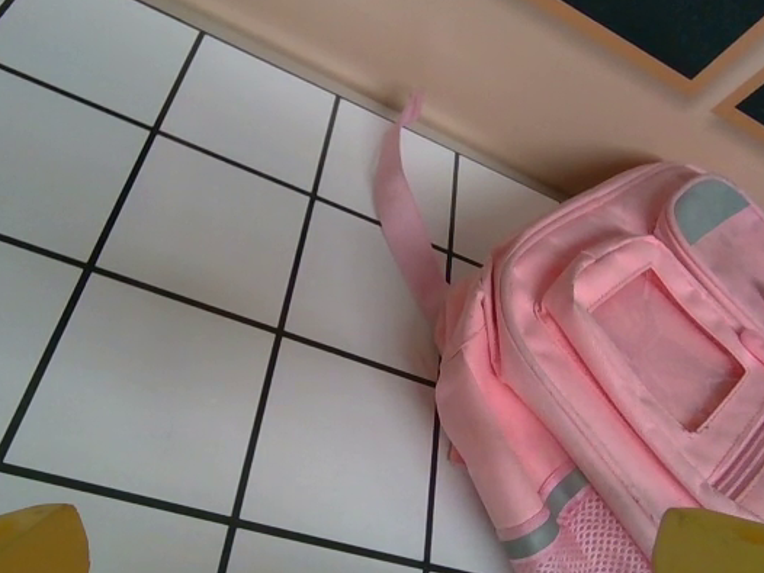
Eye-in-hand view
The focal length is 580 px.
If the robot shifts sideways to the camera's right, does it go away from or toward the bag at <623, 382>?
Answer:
Toward
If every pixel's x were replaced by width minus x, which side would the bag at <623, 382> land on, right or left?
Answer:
Left
